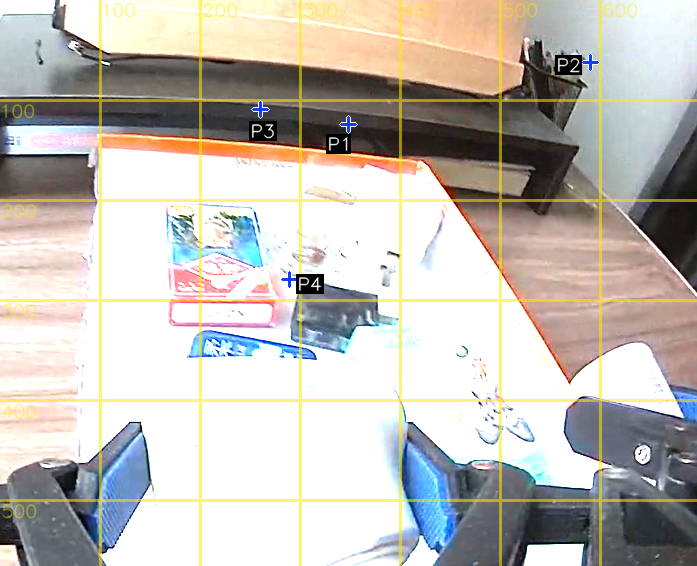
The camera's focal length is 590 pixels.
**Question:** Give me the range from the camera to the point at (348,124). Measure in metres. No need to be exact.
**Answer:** 0.40 m.

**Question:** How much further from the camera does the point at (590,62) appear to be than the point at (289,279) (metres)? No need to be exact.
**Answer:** 0.36 m.

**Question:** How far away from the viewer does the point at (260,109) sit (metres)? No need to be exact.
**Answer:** 0.37 m.

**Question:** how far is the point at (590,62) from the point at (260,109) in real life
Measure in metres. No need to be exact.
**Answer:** 0.54 m.

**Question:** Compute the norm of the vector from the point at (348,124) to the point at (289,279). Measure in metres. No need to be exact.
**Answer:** 0.13 m.

